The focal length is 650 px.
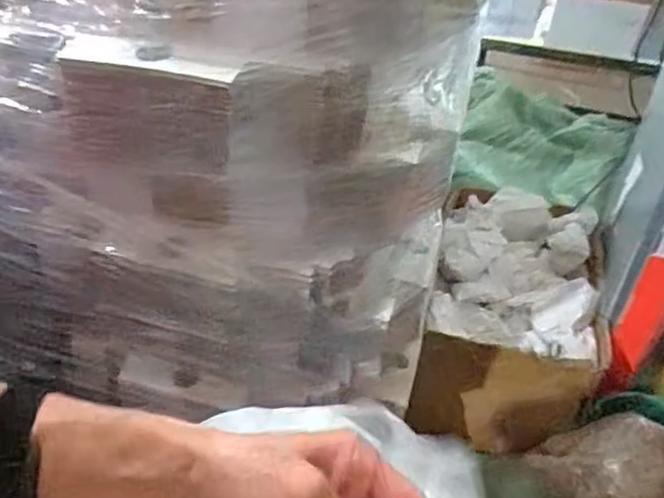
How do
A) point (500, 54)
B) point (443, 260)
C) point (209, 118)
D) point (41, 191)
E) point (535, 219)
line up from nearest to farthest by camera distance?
1. point (209, 118)
2. point (41, 191)
3. point (443, 260)
4. point (535, 219)
5. point (500, 54)

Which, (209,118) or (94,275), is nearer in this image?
(209,118)

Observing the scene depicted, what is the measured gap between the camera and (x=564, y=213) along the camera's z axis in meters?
1.548

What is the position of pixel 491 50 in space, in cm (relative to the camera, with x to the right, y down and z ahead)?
(55.7, -69.5, 230.8)

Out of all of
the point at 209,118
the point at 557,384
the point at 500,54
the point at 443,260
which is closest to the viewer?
the point at 209,118

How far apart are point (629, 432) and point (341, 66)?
0.685 meters

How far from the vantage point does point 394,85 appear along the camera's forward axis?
68.3cm

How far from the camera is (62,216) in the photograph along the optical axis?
71.2cm

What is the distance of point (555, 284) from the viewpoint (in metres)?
1.370

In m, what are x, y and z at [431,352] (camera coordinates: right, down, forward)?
(0.177, 0.184, 1.168)

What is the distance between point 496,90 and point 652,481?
1223 millimetres

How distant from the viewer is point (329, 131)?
63.4 centimetres

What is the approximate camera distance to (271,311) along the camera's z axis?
730 millimetres

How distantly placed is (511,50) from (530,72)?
13.8 cm

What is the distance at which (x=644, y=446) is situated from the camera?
3.036ft

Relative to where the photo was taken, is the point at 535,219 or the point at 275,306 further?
the point at 535,219

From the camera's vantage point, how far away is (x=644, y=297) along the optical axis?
1.156 m

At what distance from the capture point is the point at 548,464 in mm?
1076

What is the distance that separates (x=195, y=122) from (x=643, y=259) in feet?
2.866

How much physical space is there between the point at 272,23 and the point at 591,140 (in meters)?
1.370

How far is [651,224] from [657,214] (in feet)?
0.088

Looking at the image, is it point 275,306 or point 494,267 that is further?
point 494,267

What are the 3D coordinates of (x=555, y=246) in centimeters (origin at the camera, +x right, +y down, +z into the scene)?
(49.2, -0.6, 146.1)
